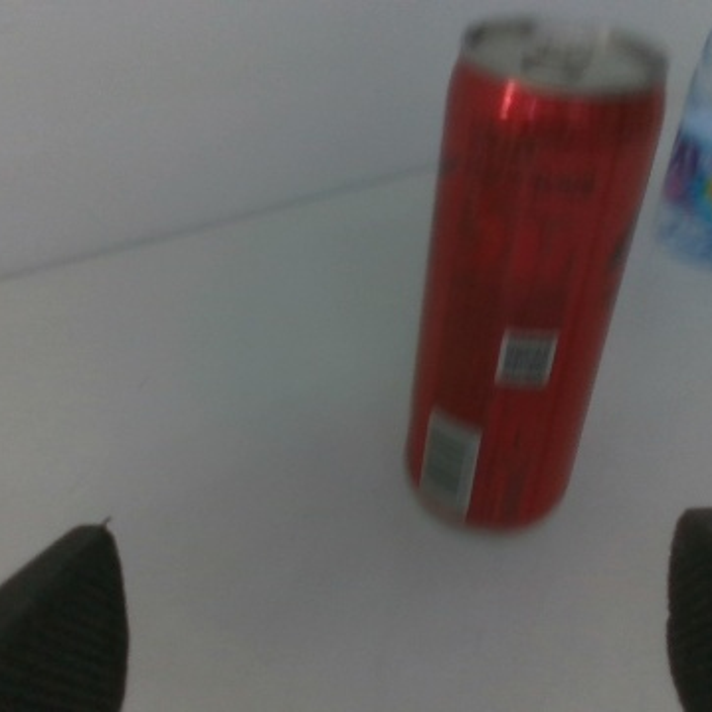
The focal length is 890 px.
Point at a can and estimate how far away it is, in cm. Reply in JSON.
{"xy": [533, 277], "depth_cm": 24.0}
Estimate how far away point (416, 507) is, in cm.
30.8
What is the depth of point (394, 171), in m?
0.51
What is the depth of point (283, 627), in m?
0.27
